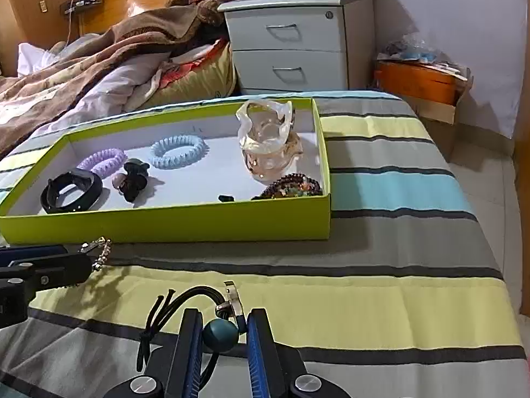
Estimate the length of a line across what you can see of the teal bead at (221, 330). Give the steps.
Real size ≈ 1.2 cm
Opposite edges: (217, 352), (224, 319)
Apparent size = √((224 − 217)² + (352 − 319)²) = 34 px
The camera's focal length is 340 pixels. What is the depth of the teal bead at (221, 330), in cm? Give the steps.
Depth = focal length × real size / apparent size = 340 × 1.2 / 34 = 12.0 cm
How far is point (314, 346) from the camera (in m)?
0.15
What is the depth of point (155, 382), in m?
0.08
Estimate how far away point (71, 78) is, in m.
1.09
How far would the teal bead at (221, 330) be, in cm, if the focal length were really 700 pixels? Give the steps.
Depth = focal length × real size / apparent size = 700 × 1.2 / 34 = 24.7 cm
